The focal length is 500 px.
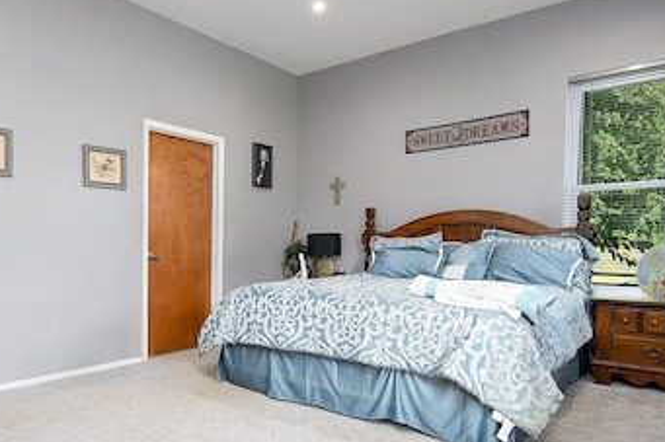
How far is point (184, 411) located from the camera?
2822 mm

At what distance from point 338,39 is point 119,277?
3.05 m

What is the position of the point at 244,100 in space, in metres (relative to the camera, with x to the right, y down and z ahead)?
(-0.94, -1.23, 5.26)

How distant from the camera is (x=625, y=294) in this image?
13.3 ft

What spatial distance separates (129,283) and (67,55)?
1812mm

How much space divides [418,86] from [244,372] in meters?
3.29

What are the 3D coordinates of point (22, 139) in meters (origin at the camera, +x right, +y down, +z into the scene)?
(-2.18, -0.56, 3.36)

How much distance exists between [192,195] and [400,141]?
7.05 ft

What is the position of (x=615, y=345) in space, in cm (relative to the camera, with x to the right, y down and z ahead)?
(192, 88, 362)

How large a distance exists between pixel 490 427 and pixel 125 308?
9.66 ft

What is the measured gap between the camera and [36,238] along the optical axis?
11.2 feet

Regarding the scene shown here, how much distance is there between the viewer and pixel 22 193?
3339 millimetres

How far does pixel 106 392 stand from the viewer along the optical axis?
315 centimetres

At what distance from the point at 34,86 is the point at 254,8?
1.89 metres

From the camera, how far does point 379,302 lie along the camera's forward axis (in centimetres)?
285

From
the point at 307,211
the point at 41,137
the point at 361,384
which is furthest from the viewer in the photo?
the point at 307,211

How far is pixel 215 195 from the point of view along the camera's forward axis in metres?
4.90

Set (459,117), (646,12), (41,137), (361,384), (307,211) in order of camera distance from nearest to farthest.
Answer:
(361,384) < (41,137) < (646,12) < (459,117) < (307,211)

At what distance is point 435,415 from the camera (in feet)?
8.50

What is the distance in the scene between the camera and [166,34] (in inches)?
176

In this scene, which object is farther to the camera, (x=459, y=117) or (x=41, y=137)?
(x=459, y=117)

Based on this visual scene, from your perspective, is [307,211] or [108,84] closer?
[108,84]
